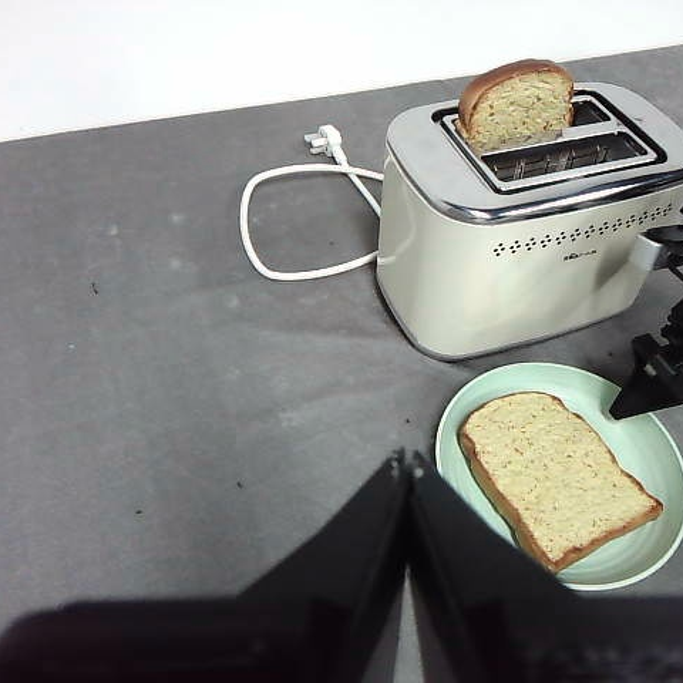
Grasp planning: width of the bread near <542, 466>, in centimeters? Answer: 13.6 centimeters.
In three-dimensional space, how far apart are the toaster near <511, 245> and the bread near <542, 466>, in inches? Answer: 6.7 inches.
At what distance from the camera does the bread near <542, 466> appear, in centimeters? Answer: 49.6 centimeters.
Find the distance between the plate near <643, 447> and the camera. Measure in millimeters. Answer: 518 millimeters.
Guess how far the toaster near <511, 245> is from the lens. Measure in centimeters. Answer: 48.1 centimeters.
